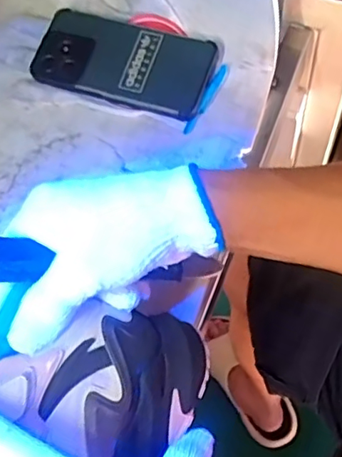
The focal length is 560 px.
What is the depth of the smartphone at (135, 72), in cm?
51.3
